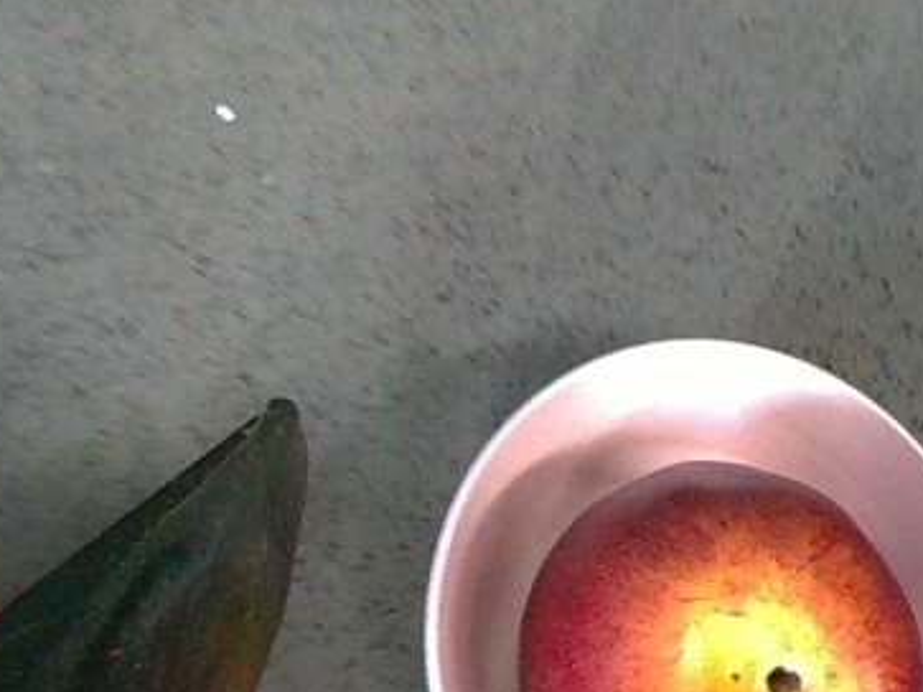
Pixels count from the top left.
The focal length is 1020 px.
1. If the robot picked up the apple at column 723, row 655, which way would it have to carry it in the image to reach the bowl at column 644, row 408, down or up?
Up.
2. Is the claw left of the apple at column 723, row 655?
Yes.
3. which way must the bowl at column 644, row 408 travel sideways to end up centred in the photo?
Left.
